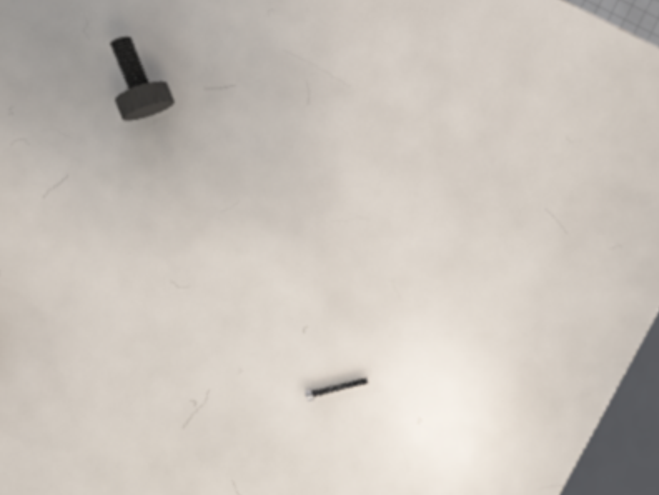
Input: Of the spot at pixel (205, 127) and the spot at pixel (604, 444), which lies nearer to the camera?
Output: That's the spot at pixel (205, 127).
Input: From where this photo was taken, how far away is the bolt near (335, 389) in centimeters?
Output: About 26.9 centimeters.
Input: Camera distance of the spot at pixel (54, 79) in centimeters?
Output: I'd say 25.1 centimeters.
